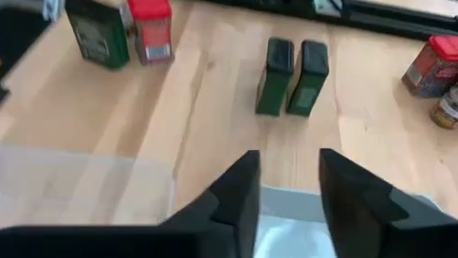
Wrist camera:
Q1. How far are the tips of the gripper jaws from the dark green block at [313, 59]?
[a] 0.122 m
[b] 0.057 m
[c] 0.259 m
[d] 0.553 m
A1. [c]

